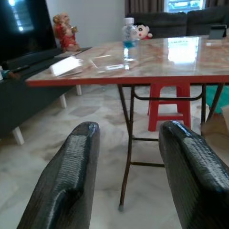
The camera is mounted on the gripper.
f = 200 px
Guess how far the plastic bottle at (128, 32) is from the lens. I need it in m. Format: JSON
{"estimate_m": 0.682}

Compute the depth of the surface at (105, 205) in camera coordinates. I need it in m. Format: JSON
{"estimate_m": 0.952}

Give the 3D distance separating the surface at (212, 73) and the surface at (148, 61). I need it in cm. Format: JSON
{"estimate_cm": 25.0}

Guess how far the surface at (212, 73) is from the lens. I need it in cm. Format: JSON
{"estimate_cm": 45.8}

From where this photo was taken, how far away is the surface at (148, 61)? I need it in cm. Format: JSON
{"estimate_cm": 66.1}

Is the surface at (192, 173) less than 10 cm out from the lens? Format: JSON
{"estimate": true}

